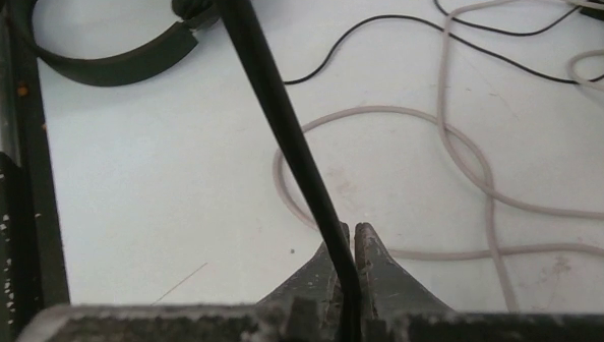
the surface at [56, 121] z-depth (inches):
12.6
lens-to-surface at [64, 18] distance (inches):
14.8
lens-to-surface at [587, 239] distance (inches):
10.0
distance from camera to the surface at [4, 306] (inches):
9.8
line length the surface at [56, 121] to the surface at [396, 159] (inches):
9.2
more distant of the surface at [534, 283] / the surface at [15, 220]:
surface at [15, 220]
